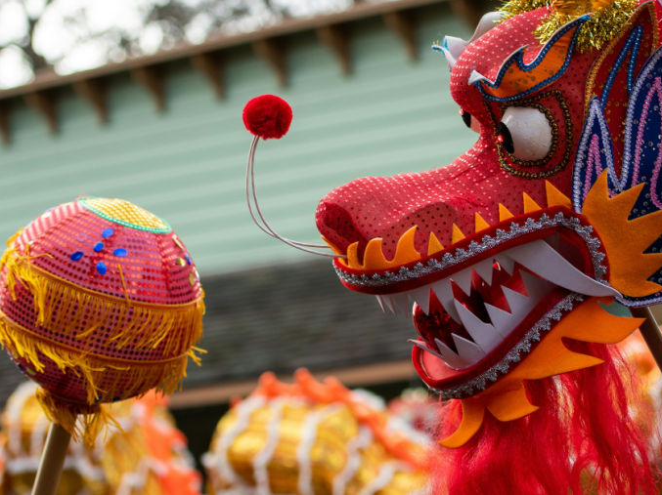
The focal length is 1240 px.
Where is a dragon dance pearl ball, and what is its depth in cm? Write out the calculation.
Location: (98, 307)
Endpoints: (88, 439), (104, 199)
Apparent span = sqrt((104 - 88)^2 + (439 - 199)^2) = 241 px
Real span ≈ 36.8 cm
Distance from the camera = focal length * real span / apparent span = 1240 * 36.8 / 241 = 189.3 cm
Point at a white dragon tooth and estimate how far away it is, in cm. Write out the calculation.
Location: (557, 269)
Endpoints: (513, 248), (615, 296)
Apparent span = sqrt((615 - 513)^2 + (296 - 248)^2) = 113 px
Real span ≈ 15.2 cm
Distance from the camera = focal length * real span / apparent span = 1240 * 15.2 / 113 = 166.8 cm
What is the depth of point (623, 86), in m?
1.73
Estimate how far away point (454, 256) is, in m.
1.66
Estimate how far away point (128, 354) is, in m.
1.90
